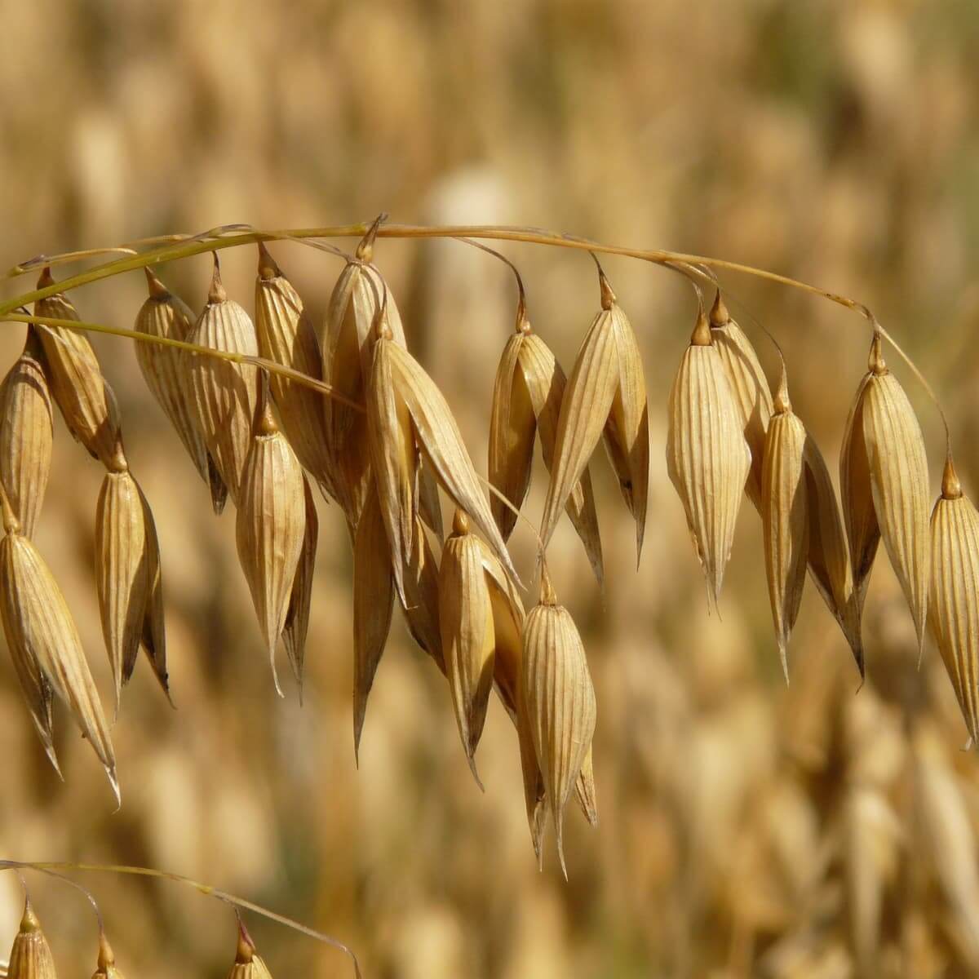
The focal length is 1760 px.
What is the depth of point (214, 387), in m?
0.141
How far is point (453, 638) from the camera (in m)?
0.140
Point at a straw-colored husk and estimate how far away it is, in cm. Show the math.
Position in the image: (270, 527)
Opposite edges: (268, 400), (279, 691)
Size in the image = √((279 - 268)² + (691 - 400)²) = 291 px
Real size ≈ 2.3 cm
Distance from the camera = focal length · real size / size in the image = 1760 · 2.3 / 291 = 13.9 cm
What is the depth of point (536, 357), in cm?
14.6
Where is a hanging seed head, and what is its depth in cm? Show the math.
Position in the image: (887, 486)
Opposite edges: (875, 334), (919, 645)
Size in the image = √((919 - 875)² + (645 - 334)²) = 314 px
Real size ≈ 2.5 cm
Distance from the camera = focal length · real size / size in the image = 1760 · 2.5 / 314 = 14.0 cm
